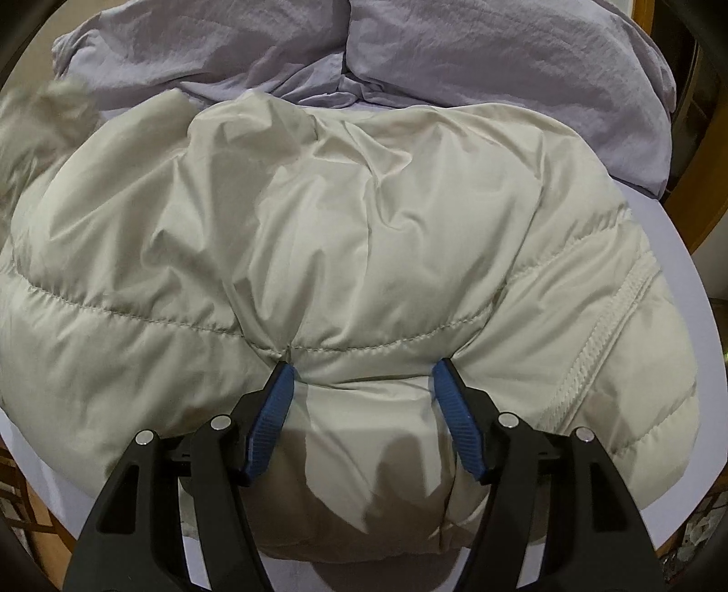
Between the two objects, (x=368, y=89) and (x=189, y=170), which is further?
(x=368, y=89)

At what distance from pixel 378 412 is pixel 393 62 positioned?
35.0cm

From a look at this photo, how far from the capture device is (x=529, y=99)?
0.224 meters

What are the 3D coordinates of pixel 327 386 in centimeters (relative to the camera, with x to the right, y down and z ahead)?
(-1.4, 3.7, 11.2)

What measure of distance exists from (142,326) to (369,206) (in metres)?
0.109

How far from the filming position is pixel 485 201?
10.8cm

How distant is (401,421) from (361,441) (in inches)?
0.69

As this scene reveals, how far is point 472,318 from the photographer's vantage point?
0.107 meters

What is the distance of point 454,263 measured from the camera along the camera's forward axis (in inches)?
4.08

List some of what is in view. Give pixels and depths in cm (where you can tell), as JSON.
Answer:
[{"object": "lavender bed sheet", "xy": [674, 255]}, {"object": "cream puffer jacket", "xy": [364, 237], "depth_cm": 11.2}]

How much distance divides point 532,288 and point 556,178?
2.65 inches

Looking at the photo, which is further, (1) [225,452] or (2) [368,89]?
(2) [368,89]

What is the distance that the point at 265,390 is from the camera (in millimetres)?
89

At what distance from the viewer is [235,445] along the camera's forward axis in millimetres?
64

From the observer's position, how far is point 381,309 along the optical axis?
104 millimetres

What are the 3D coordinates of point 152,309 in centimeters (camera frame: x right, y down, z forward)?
(-8.6, 0.5, 9.1)

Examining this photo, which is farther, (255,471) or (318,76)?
(318,76)

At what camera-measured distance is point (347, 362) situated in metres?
0.107
